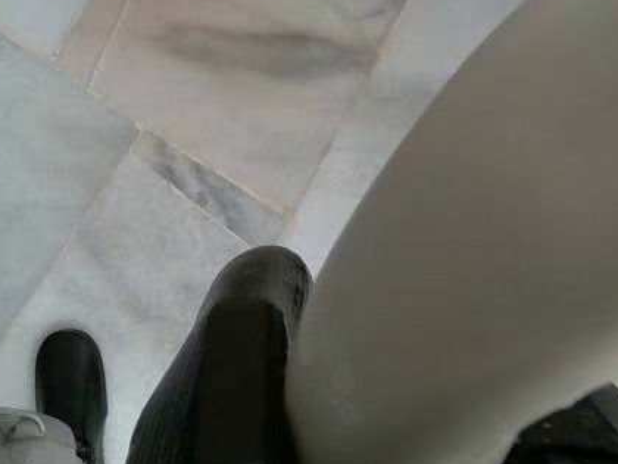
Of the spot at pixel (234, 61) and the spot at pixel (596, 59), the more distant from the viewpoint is the spot at pixel (234, 61).
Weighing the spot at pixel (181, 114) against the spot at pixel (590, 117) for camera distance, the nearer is the spot at pixel (590, 117).
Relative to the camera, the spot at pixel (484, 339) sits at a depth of 3.0 inches.
